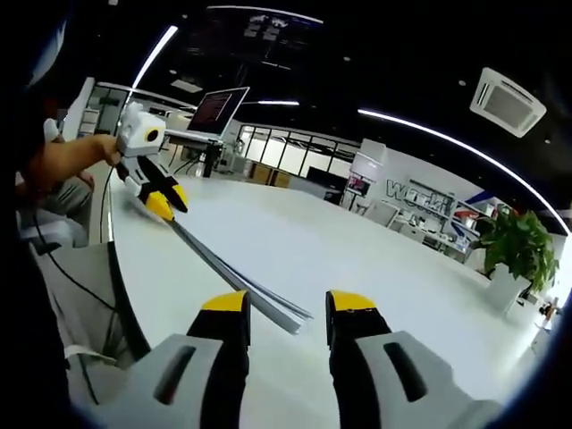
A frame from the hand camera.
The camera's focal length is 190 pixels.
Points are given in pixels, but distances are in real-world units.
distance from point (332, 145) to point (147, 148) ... 574 cm
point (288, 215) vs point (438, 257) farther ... point (438, 257)
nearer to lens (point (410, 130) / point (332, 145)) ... point (410, 130)
